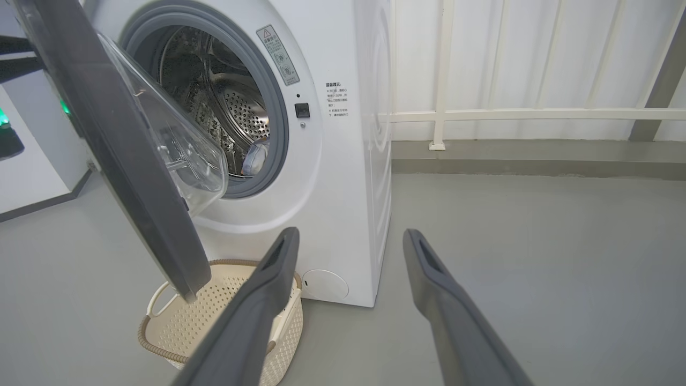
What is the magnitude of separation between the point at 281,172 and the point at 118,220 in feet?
3.680

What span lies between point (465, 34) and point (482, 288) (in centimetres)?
95.6

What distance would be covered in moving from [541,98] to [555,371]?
102.4cm

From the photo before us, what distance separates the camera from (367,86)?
408mm

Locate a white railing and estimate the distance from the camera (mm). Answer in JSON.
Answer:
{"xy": [536, 114], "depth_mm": 1069}

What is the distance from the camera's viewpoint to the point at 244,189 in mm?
523

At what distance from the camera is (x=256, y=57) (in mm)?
379

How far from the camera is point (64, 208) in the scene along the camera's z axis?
131.0 cm

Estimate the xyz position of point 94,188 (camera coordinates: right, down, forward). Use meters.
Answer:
(-1.489, -0.035, 1.481)

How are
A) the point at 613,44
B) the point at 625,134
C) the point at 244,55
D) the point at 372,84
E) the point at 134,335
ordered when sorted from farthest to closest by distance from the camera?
the point at 625,134 → the point at 613,44 → the point at 134,335 → the point at 372,84 → the point at 244,55

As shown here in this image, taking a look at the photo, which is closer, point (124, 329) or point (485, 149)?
point (124, 329)

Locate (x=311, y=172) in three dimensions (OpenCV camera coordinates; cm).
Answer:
(-6.0, -3.8, 46.3)

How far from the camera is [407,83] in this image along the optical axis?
1.130 metres

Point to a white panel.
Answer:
[32,177]

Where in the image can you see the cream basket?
(214, 316)

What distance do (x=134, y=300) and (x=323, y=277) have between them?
583 millimetres

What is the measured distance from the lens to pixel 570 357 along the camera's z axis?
1.538 feet

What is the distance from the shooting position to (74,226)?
112.6 cm

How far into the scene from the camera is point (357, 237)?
0.492 metres

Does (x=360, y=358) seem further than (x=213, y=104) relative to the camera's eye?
No
